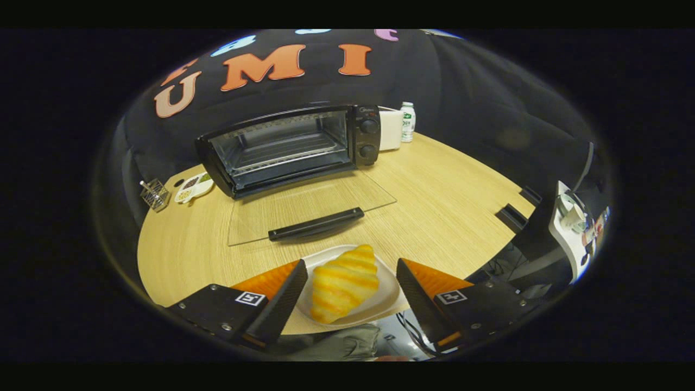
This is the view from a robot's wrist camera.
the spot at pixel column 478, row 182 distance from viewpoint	41.6 centimetres
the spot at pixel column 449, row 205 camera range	33.5 centimetres
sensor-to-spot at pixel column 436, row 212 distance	31.9 centimetres
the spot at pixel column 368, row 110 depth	31.0 centimetres
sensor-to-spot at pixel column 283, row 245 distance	26.3 centimetres
